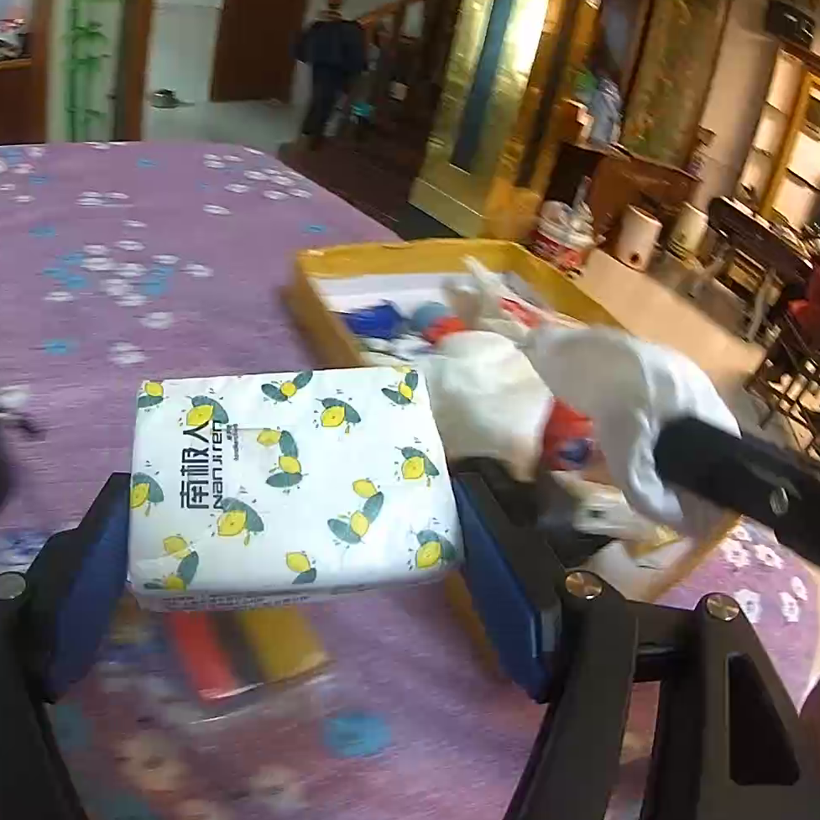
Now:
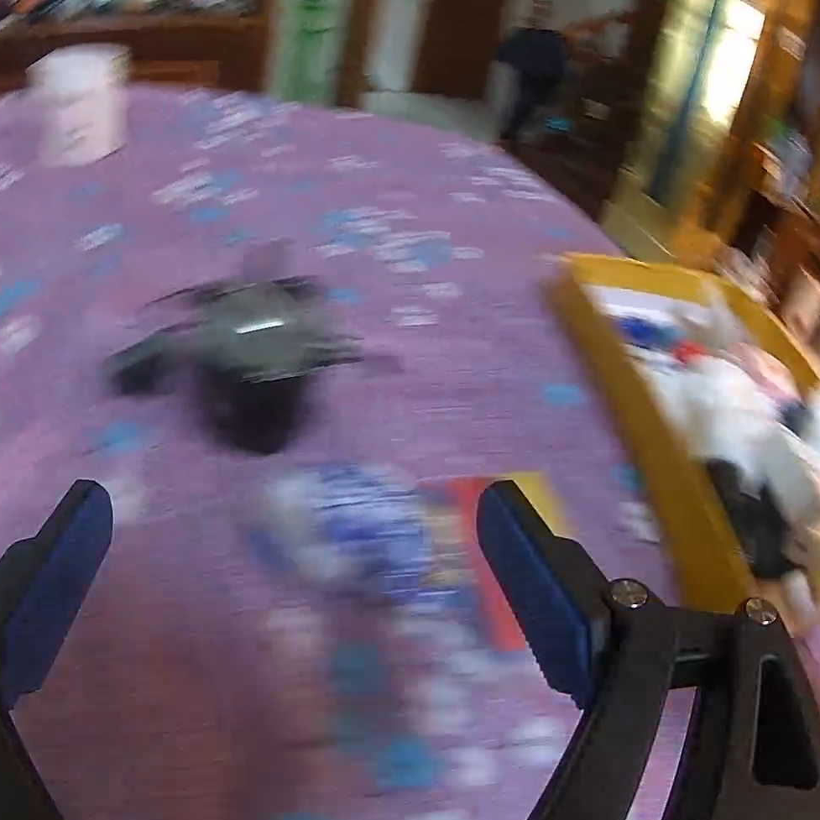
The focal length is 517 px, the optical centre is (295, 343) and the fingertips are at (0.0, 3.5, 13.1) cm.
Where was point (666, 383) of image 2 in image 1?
[408, 373]
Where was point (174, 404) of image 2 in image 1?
out of view
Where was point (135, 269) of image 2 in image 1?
out of view
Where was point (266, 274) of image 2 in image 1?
out of view
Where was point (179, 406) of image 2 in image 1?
out of view
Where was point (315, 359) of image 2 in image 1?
out of view
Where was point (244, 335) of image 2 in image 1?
out of view
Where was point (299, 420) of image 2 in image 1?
[8, 485]
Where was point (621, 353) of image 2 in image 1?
[354, 350]
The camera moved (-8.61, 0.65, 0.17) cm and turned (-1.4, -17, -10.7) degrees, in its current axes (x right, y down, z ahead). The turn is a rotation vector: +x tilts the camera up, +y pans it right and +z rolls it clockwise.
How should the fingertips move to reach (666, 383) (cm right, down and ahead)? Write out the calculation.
Match in image 1: (408, 373)
Lens distortion: too large to triangulate
Depth ≈ 26.1 cm
Right of the camera ≈ 23.2 cm
Down from the camera ≈ 2.5 cm
From the fingertips = (right, down, depth) - fingertips = (23.2, 2.5, 26.1) - (0.0, 3.5, 13.1) = (23.2, -1.0, 13.0) cm
If I closed now, would that point be between the fingertips? no
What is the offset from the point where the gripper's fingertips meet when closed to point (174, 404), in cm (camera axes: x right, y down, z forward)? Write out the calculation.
Match in image 1: out of view, so can't triangulate
Depth ≈ 24.9 cm
Right of the camera ≈ -6.0 cm
Down from the camera ≈ 3.0 cm
From the fingertips = (right, down, depth) - fingertips = (-6.0, 3.0, 24.9) - (0.0, 3.5, 13.1) = (-6.0, -0.5, 11.8) cm
If I closed now, would that point be between the fingertips? no
